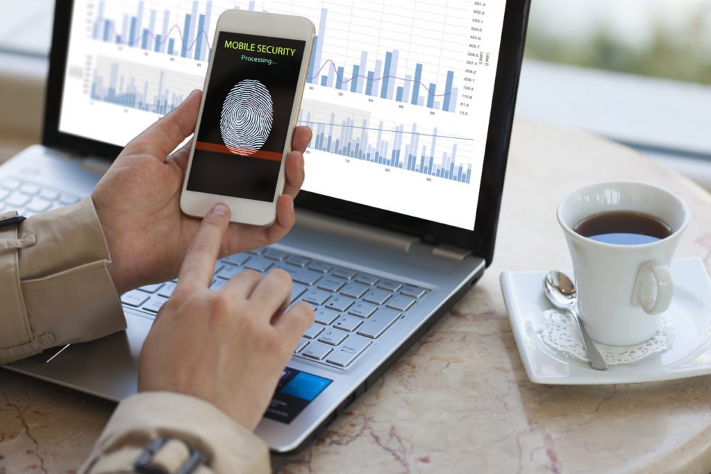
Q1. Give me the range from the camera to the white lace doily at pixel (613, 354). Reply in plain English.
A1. About 0.721 metres from the camera.

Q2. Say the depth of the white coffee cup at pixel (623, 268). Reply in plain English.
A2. Around 0.692 metres.

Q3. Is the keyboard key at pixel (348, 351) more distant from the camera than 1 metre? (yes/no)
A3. no

